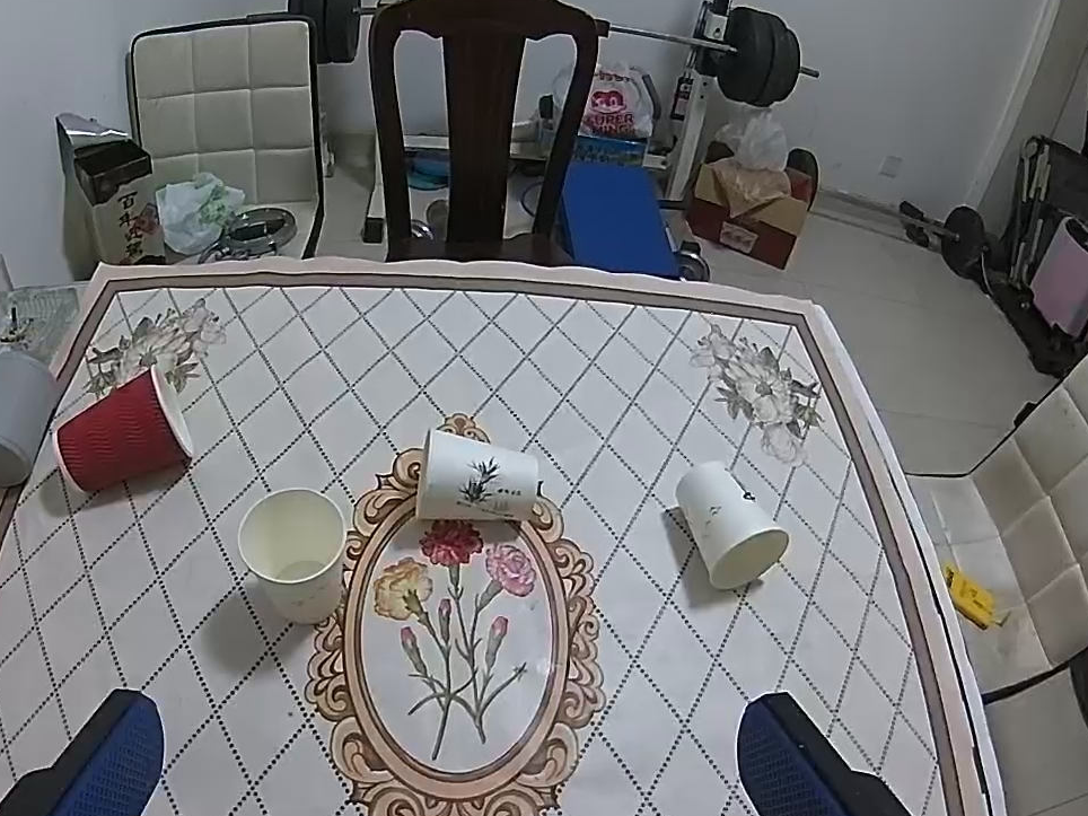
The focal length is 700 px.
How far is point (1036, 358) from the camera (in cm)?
199.6
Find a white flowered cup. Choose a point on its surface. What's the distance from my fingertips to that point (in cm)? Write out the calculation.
Where the fingertips would meet: pixel (453, 690), depth ~ 12.9 cm
White flowered cup: pixel (468, 477), depth ~ 53.6 cm
Ahead = object depth - fingertip depth = 53.6 - 12.9 = 40.7 cm
Right of the fingertips ~ 1.5 cm
Down from the fingertips ~ -5.2 cm
Distance = sqrt(ahead**2 + right**2 + down**2) = sqrt(40.7**2 + 1.5**2 + (-5.2)**2) = 41.1 cm
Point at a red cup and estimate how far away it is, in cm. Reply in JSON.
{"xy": [130, 431], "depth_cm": 54.1}
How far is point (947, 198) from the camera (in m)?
2.33
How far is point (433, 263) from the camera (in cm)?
79.1
